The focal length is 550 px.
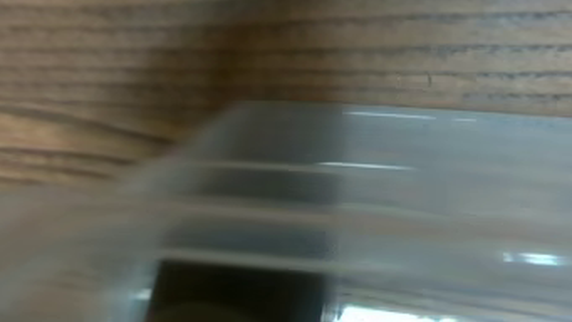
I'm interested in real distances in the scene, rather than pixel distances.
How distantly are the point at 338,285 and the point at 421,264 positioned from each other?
0.027m

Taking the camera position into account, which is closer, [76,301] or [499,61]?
[499,61]

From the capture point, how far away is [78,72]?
158 millimetres

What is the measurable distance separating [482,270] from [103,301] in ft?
0.406

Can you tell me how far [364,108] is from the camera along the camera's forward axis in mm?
152

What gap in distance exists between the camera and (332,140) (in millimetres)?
156

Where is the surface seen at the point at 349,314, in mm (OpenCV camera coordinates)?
(20, 49, 173)

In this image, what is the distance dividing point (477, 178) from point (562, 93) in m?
0.032

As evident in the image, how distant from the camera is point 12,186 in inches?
6.80

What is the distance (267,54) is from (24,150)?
0.082m

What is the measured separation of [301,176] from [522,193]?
64 mm

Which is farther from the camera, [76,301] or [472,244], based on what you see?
[76,301]

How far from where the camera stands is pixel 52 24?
6.10 inches

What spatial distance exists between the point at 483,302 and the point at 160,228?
0.339 ft

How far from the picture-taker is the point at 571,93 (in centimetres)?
14.4

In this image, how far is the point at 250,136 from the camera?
0.519 ft

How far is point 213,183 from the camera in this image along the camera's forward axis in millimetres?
164

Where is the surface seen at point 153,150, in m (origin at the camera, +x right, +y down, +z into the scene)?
(-0.039, -0.003, 0.163)

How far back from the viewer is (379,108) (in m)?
0.151

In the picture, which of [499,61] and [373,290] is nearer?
[499,61]

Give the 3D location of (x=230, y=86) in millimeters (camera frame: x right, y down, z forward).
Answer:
(-15, -21, 155)
